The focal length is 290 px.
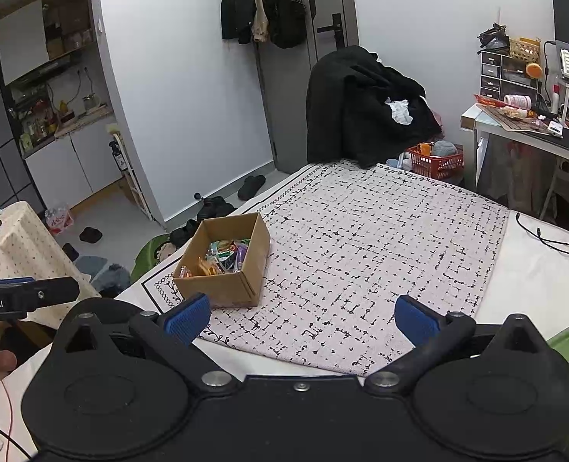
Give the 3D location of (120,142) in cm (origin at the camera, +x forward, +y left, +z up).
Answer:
(151.3, 102.9, 54.1)

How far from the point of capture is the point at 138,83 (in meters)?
1.225

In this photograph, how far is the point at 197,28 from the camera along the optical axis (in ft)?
4.241

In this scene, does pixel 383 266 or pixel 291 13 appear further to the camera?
pixel 291 13

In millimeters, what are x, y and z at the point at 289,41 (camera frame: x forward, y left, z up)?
(1310, -11, 1023)

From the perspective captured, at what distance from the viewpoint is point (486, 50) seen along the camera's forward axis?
2.149 ft

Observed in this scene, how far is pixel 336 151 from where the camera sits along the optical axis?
928mm

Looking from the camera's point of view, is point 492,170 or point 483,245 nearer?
point 483,245

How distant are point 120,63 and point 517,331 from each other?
1648 millimetres

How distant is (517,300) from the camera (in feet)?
1.346

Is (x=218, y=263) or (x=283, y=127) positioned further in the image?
(x=283, y=127)

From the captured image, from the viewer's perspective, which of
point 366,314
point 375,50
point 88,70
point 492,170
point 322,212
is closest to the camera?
point 366,314

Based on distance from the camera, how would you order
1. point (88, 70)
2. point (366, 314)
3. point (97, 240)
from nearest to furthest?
point (366, 314), point (97, 240), point (88, 70)

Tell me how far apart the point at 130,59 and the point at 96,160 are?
55.81 inches

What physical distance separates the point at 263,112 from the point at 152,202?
37.73 inches

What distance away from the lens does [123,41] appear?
3.471ft

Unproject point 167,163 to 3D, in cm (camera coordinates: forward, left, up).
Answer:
(153.2, 67.8, 38.8)

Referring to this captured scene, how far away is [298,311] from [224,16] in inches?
65.81

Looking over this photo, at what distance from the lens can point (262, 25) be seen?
1.258 m

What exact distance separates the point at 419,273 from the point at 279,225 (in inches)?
14.96

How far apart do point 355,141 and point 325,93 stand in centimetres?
18.4

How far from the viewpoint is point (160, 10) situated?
109.9cm

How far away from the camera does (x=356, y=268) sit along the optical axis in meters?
0.571
